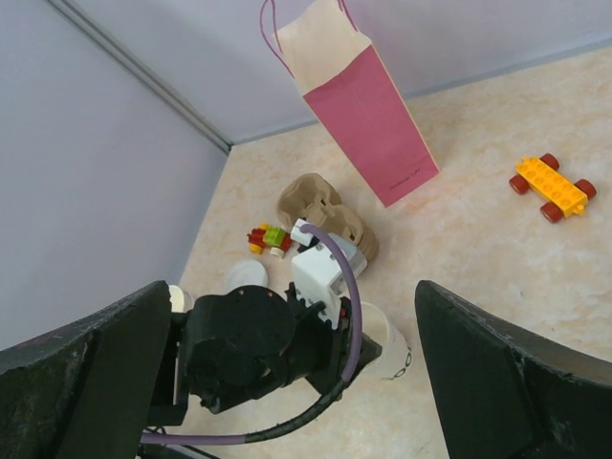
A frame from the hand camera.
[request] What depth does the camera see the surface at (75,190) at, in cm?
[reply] 85.5 centimeters.
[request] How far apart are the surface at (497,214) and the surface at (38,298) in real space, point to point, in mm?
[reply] 832 millimeters.
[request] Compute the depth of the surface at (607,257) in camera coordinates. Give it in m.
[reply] 0.491 meters.
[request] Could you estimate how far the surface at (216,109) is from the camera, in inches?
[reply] 41.5 inches.
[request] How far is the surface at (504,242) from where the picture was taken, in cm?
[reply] 57.3 centimeters.
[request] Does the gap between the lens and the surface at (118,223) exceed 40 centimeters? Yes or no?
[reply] Yes.
